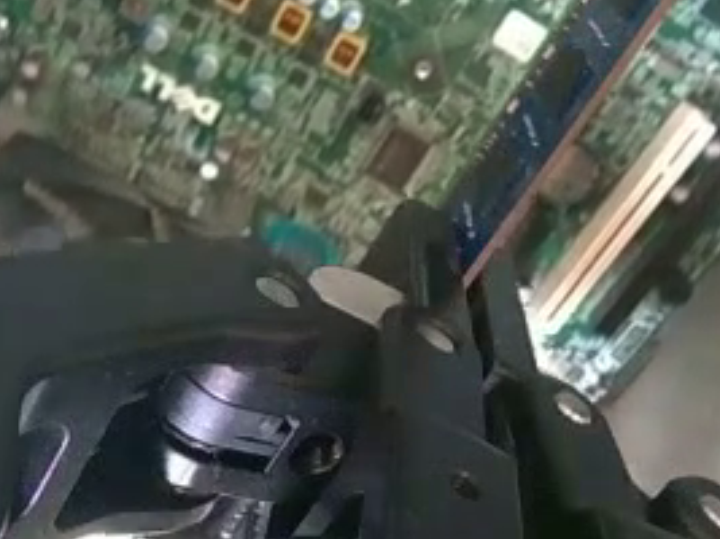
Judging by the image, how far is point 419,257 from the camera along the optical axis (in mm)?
148

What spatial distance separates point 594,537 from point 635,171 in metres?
0.260

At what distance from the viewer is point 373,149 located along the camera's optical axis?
1.137ft

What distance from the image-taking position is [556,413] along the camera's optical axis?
121 mm

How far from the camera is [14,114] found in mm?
325

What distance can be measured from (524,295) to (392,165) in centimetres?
6.3

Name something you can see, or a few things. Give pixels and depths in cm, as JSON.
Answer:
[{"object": "ram", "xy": [583, 66], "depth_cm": 14.1}]

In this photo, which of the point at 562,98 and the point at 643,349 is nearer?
the point at 562,98

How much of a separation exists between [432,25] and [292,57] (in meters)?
0.044

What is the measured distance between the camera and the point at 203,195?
0.355 m

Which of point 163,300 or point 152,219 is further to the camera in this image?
point 152,219

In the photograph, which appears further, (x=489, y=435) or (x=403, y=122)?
(x=403, y=122)

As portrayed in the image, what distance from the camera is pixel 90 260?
0.102m

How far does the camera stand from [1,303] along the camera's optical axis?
0.295 ft

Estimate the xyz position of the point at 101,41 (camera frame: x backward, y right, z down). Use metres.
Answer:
(-0.333, -0.079, -0.070)

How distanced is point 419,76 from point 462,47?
1.6 cm

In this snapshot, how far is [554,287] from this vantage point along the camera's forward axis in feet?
1.162

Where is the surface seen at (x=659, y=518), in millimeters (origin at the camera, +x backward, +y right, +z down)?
(-111, 32, 26)
